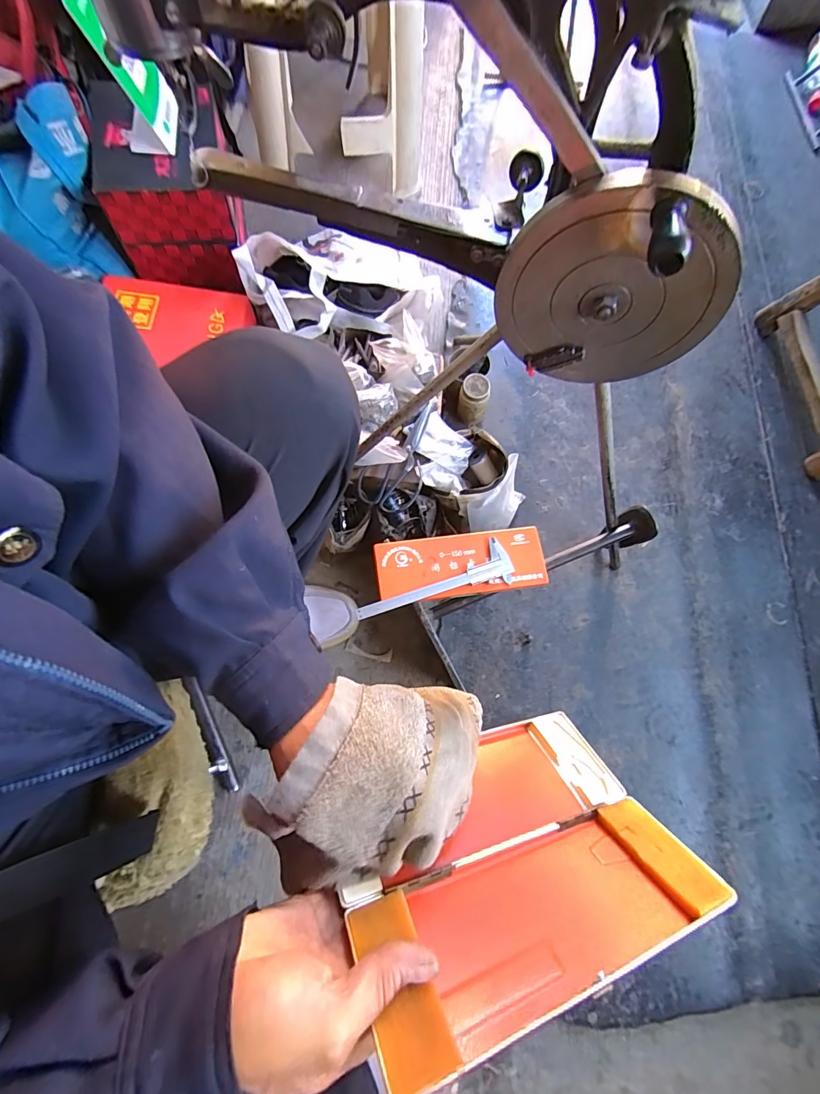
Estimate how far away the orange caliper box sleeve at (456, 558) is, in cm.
62.4
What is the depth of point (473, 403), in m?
0.752
